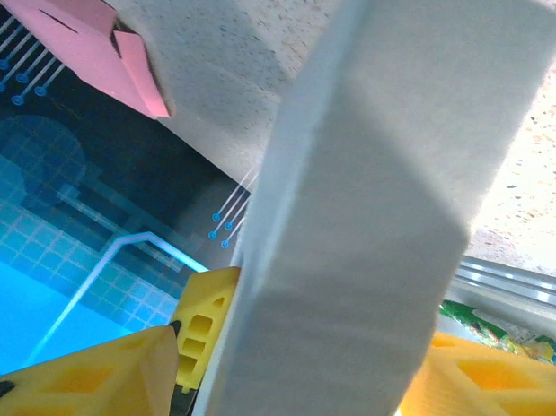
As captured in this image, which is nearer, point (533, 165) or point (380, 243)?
point (380, 243)

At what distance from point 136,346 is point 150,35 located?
0.302 m

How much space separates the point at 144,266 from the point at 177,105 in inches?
16.92

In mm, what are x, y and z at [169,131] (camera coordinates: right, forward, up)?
(-237, 767, 167)

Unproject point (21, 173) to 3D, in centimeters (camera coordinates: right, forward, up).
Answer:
(-50.4, 68.3, 6.8)

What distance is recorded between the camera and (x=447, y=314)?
404 mm

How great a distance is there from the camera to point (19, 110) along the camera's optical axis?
2.212ft

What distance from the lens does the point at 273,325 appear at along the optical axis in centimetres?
6.6

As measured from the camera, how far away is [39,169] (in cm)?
69.3

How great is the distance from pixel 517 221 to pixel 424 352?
16.9 centimetres

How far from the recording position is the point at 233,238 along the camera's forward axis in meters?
0.832

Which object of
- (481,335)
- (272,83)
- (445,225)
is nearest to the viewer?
(445,225)

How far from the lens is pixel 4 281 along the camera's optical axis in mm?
687

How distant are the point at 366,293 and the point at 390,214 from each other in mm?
15

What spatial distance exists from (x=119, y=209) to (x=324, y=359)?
762mm

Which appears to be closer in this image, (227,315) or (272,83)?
(227,315)

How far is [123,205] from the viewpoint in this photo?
0.748m

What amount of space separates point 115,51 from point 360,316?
1.190 ft

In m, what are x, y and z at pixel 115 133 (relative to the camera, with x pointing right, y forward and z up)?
(-0.340, 0.733, 0.157)

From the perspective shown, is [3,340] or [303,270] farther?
[3,340]

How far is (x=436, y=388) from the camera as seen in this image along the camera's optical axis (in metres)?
0.065

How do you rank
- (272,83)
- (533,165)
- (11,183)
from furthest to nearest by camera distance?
(11,183) > (272,83) > (533,165)

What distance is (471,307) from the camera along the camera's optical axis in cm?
39.3
